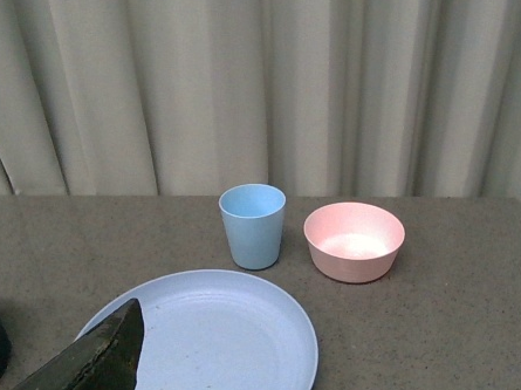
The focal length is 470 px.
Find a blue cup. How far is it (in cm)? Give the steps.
Location: (253, 225)
Endpoints: (224, 227), (282, 227)
Apparent span = 282 - 224 = 58 px
Physical span ≈ 6.7 cm
Depth = focal length × physical span / apparent span = 470 × 6.7 / 58 = 54.3 cm
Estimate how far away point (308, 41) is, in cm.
60.4
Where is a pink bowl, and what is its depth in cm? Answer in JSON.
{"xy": [354, 241], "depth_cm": 59.9}
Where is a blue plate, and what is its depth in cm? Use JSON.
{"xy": [211, 369], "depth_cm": 42.6}
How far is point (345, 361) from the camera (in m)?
0.438
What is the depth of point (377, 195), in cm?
72.7
